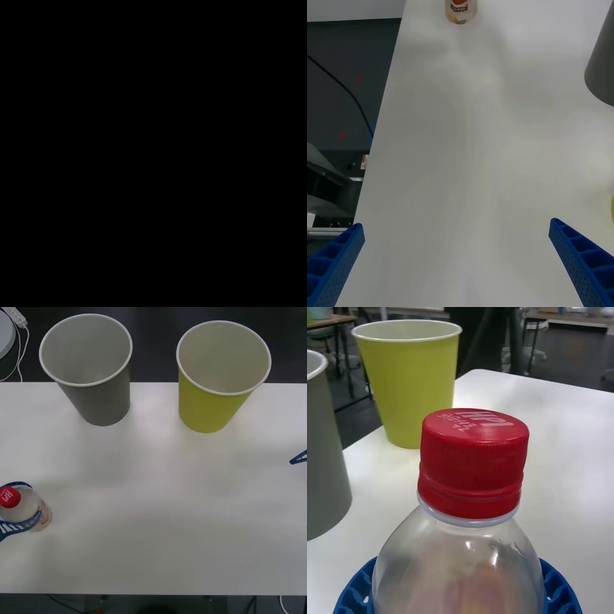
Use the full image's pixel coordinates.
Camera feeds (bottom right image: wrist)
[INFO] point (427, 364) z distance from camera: 458 mm
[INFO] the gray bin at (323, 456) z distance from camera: 333 mm
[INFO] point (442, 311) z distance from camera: 2208 mm
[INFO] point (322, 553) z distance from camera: 357 mm
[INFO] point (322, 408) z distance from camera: 315 mm
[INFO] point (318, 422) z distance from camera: 311 mm
